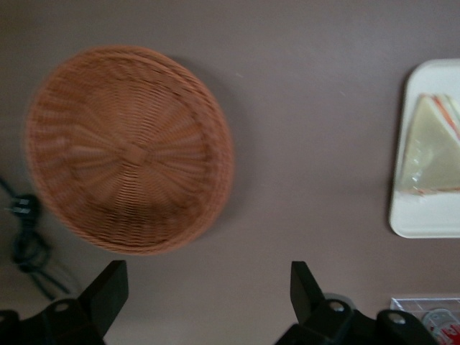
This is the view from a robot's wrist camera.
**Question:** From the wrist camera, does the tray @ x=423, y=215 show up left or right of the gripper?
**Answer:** Right.

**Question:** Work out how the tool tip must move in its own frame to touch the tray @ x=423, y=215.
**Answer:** Right 0.321 meters, down 0.058 meters and forward 0.273 meters.

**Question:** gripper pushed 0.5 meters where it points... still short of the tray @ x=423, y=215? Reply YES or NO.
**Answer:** NO.

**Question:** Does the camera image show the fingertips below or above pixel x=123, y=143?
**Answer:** Below.

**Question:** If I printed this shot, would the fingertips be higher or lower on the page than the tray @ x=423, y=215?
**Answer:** Lower.

